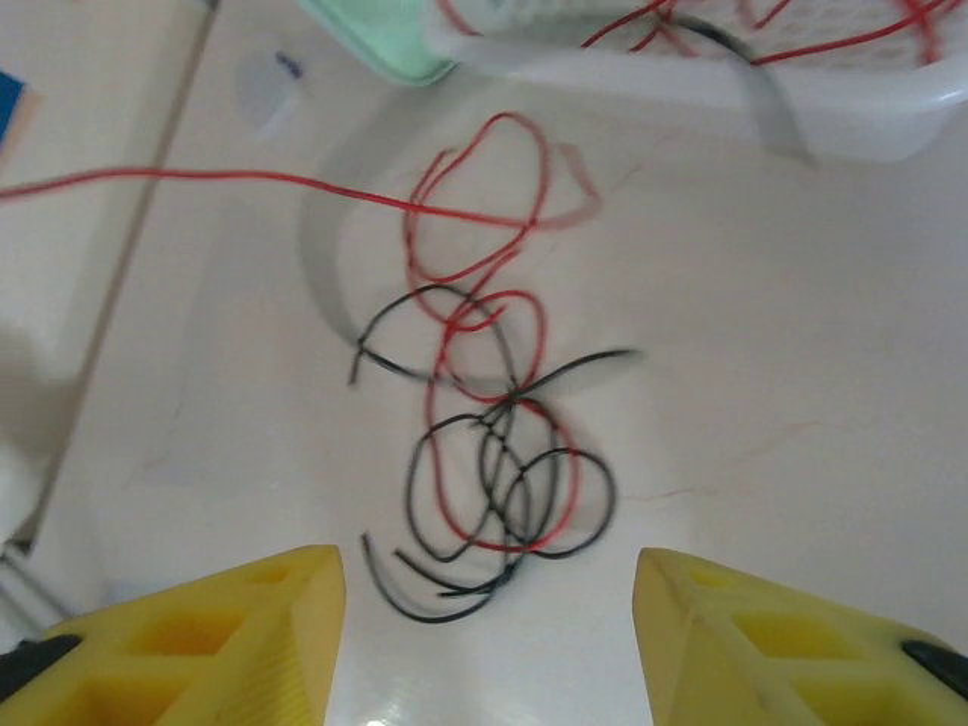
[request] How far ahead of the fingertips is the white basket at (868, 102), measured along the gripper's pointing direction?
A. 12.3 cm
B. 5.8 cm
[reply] A. 12.3 cm
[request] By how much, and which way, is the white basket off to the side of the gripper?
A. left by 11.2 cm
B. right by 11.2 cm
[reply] B. right by 11.2 cm
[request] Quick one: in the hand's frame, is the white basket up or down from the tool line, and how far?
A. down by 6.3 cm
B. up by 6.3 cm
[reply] B. up by 6.3 cm
